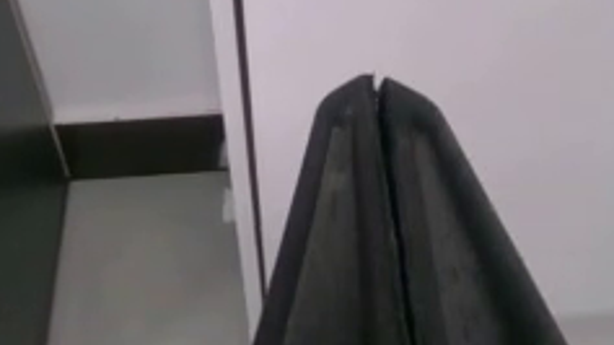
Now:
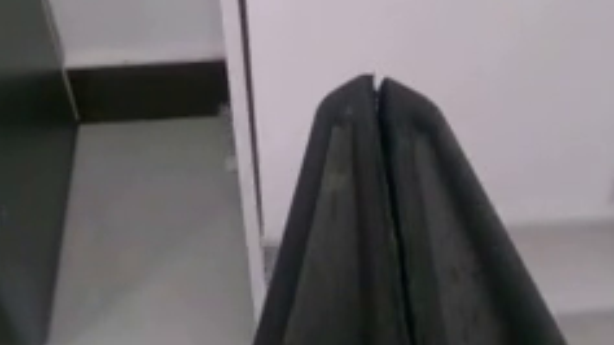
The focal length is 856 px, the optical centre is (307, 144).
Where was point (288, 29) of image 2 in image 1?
[296, 135]
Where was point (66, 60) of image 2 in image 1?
[54, 116]
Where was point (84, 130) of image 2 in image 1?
[75, 187]
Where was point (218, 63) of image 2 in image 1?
[215, 115]
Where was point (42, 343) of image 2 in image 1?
out of view
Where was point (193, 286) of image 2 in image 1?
out of view
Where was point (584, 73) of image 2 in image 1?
out of view
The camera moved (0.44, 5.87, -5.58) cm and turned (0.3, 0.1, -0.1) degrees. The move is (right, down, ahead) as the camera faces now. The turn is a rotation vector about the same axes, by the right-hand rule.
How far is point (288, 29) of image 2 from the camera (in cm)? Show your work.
Match in image 1: (296, 135)
Lens distortion: small
Corrected for the turn = (296, 135) rotated by (-0.3, -0.1, 0.1) degrees = (295, 139)
Shift in y = 139 - 29 = 110 px
Pixels from centre = 139 - 144 = -5 px
Depth = (focal length * move down - pixels from centre * move ahead) / shift = (856 * 5.87 - (-5) * (-5.58)) / 110 = (5024.72 - 27.9) / 110 = 4996.82 / 110 = 45.4 cm
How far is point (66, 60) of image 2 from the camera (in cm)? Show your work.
Match in image 1: (54, 116)
Lens distortion: small
Corrected for the turn = (54, 116) rotated by (-0.3, -0.1, 0.1) degrees = (52, 120)
Shift in y = 120 - 60 = 60 px
Pixels from centre = 120 - 144 = -24 px
Depth = (focal length * move down - pixels from centre * move ahead) / shift = (856 * 5.87 - (-24) * (-5.58)) / 60 = (5024.72 - 133.92) / 60 = 4890.8 / 60 = 81.5 cm
